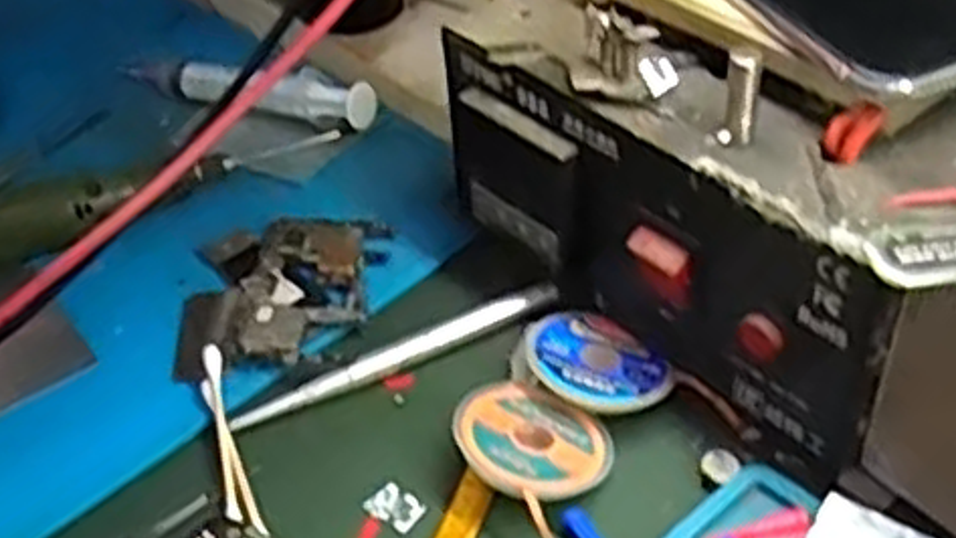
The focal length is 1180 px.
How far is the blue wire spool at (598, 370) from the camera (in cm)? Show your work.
Opposite edges: (530, 323), (654, 406)
Actual size parallel to the image plane ≈ 4.5 cm
Size in pixels = √((654 − 530)² + (406 − 323)²) = 149 px
Distance = focal length × actual size ÷ size in pixels = 1180 × 4.5 ÷ 149 = 35.6 cm
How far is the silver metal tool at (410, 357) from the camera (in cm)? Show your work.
Opposite edges: (230, 428), (557, 289)
Actual size parallel to the image plane ≈ 11.3 cm
Size in pixels = √((557 − 230)² + (428 − 289)²) = 355 px
Distance = focal length × actual size ÷ size in pixels = 1180 × 11.3 ÷ 355 = 37.6 cm
